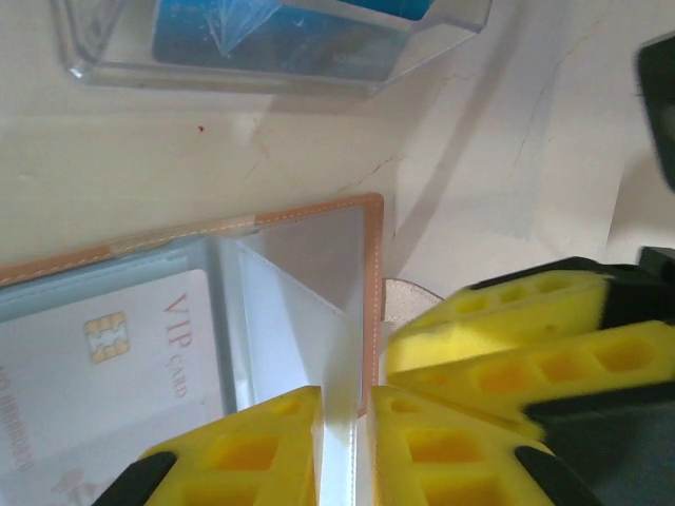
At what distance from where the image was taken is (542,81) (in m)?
0.269

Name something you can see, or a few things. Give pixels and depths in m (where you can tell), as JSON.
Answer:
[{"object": "raised clear pocket leaf", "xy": [301, 316]}, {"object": "pale credit card", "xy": [105, 365], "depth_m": 0.099}]

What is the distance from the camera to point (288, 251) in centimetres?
14.4

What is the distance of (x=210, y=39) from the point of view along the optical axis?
10.2cm

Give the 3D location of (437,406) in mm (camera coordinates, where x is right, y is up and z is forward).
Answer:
(19, -29, 79)

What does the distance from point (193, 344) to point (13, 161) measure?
60 mm

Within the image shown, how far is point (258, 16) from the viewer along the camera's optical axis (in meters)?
0.102

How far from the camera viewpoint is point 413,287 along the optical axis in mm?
208

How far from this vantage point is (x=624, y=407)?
70mm

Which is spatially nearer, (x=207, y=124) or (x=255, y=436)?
(x=255, y=436)

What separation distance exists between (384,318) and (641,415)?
0.130 meters

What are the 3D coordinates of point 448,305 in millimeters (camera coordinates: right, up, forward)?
(34, -16, 128)

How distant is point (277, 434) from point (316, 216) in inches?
3.65

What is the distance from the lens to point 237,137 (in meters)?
0.124

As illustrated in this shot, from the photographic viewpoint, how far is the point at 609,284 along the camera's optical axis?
0.109m

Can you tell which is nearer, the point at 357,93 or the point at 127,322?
the point at 127,322

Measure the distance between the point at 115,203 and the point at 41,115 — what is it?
0.025m

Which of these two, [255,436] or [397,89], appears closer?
[255,436]
